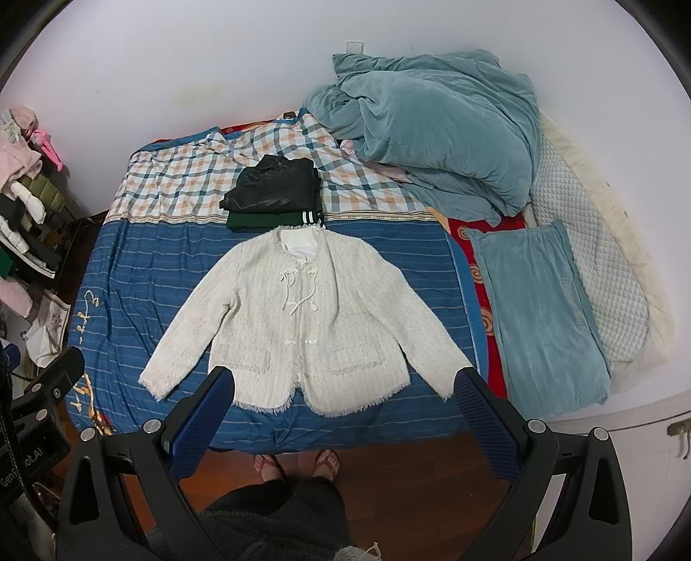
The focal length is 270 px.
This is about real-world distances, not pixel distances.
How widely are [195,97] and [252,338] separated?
120.2 cm

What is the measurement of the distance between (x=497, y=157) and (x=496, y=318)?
49.2 centimetres

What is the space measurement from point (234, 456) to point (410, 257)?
3.305 ft

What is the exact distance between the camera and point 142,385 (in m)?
0.564

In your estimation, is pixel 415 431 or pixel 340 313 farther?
pixel 340 313

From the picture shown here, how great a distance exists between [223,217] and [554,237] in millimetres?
1145

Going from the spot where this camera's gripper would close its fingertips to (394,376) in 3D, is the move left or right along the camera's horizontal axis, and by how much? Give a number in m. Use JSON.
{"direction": "right", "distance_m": 0.119}

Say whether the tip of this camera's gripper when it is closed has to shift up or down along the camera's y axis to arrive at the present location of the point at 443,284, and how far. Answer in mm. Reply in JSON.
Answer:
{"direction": "up", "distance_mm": 66}

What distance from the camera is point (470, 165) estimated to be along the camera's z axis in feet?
2.214

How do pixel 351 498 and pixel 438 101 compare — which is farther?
pixel 351 498

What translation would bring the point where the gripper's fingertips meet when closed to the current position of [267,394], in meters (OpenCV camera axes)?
(-0.182, 0.200, 0.452)

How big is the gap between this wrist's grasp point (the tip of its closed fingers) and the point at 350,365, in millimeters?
512

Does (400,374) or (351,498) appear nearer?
(400,374)

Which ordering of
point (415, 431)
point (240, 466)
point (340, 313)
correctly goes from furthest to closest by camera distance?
point (240, 466), point (340, 313), point (415, 431)

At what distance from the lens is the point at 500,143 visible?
0.624 m

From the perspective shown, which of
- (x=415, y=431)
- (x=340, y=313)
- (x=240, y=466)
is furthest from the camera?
(x=240, y=466)

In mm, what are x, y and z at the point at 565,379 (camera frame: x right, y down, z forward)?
(629, 240, 530)

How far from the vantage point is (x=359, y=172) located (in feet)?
2.898

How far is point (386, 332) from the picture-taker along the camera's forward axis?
2.191 ft

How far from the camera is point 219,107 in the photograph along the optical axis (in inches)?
38.28

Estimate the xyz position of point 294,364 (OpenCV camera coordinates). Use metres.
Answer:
(-0.119, 0.168, 0.620)

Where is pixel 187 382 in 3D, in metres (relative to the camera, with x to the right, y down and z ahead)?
(-0.406, 0.230, 0.580)

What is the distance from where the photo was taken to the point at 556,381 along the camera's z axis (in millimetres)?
538

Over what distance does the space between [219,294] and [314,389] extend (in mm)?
370

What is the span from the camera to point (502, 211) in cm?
80.2

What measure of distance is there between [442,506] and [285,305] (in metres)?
1.073

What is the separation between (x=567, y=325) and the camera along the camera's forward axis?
589mm
